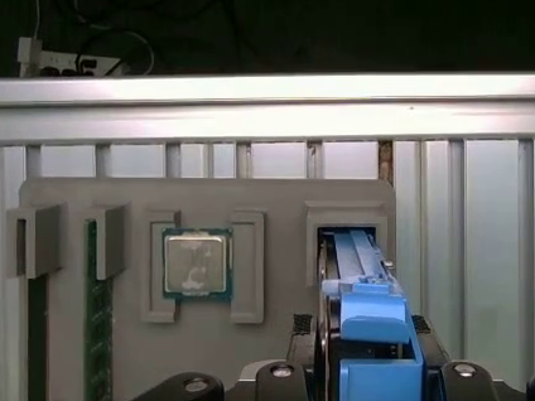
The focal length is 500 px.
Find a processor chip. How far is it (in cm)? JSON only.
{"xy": [194, 262], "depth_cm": 26.0}
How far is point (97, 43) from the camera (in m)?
1.10
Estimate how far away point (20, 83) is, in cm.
27.8
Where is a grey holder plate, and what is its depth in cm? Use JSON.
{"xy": [186, 194], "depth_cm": 27.1}
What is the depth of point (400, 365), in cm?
12.0
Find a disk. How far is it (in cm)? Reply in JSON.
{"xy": [361, 257], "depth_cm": 18.8}
